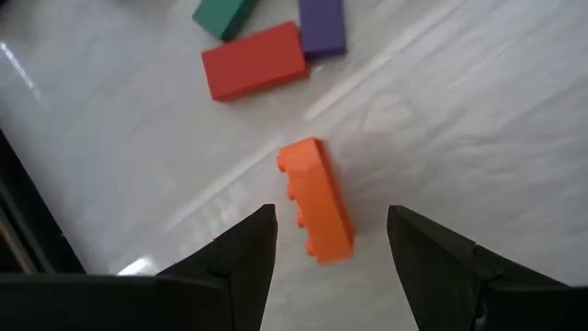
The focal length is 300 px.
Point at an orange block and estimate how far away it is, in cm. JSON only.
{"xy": [303, 161], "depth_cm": 15.5}
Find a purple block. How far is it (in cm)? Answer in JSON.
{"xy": [329, 35], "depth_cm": 16.4}
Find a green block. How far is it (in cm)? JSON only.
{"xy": [221, 15], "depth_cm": 17.7}
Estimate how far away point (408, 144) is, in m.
0.173
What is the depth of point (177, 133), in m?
0.204
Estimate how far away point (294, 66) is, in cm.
16.9
